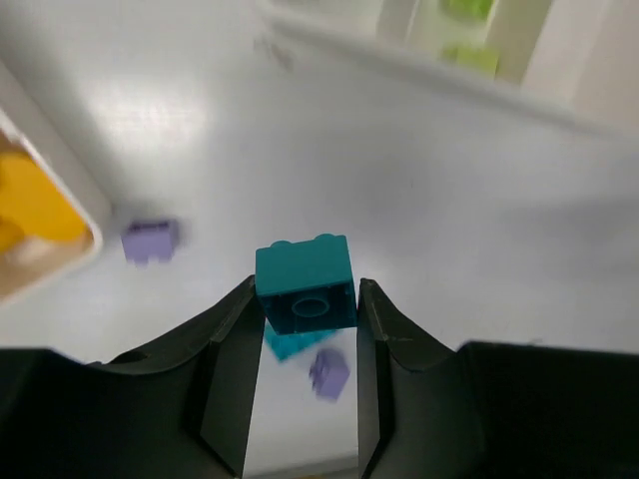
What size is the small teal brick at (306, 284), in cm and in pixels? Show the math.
True size ≈ 3.0 cm
Opposite edges: (257, 292), (353, 278)
Size in pixels = √((353 − 257)² + (292 − 278)²) = 97 px
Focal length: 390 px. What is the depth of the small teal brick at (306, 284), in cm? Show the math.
Distance = focal length × true size / size in pixels = 390 × 3.0 / 97 = 12.1 cm
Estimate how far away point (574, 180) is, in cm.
35.8
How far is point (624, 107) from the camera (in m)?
0.290
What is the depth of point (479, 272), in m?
0.369
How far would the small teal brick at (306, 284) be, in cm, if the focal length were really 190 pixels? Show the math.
Distance = focal length × true size / size in pixels = 190 × 3.0 / 97 = 5.9 cm
